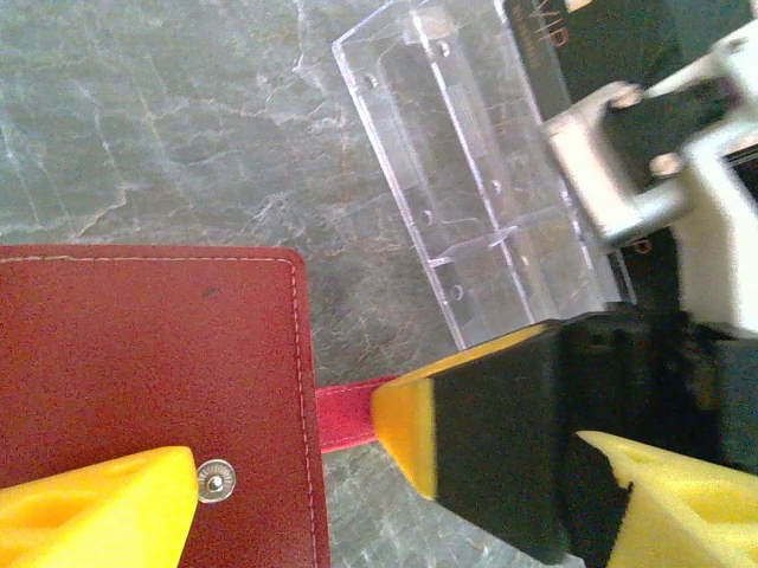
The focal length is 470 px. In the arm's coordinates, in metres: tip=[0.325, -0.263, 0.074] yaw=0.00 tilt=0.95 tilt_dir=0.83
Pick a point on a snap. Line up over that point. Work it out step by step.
Snap: pixel (214, 479)
Spot straight below the gripper: (303, 444)
Offset right in the image: about -0.021 m
Offset up in the image: about -0.006 m
Image right, in the arm's axes = (cos(yaw), sin(yaw)) = (cos(0.00), sin(0.00)) = (1.000, 0.000)
Image up, in the arm's axes = (-sin(yaw), cos(yaw)) = (0.000, 1.000)
Move = offset right * image right + offset up * image up = -0.021 * (1.000, 0.000) + (-0.006) * (0.000, 1.000) = (-0.021, -0.006) m
Target = tip + move = (0.325, -0.263) + (-0.021, -0.006) = (0.304, -0.269) m
Length of the move = sqrt((-0.021)^2 + (-0.006)^2) = 0.022 m
Lined up before the move (within 0.02 m)? 0.022 >= 0.02, so no
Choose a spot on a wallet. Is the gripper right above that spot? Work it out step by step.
Wallet: pixel (143, 356)
Spot straight below the gripper: (303, 444)
Offset right in the image: about -0.037 m
Offset up in the image: about 0.020 m
Image right, in the arm's axes = (cos(yaw), sin(yaw)) = (cos(0.00), sin(0.00)) = (1.000, 0.000)
Image up, in the arm's axes = (-sin(yaw), cos(yaw)) = (0.000, 1.000)
Move = offset right * image right + offset up * image up = -0.037 * (1.000, 0.000) + 0.020 * (0.000, 1.000) = (-0.037, 0.020) m
Target = tip + move = (0.325, -0.263) + (-0.037, 0.020) = (0.288, -0.243) m
Length of the move = sqrt((-0.037)^2 + 0.020^2) = 0.042 m
Lined up (within 0.02 m)? 0.042 >= 0.02, so no
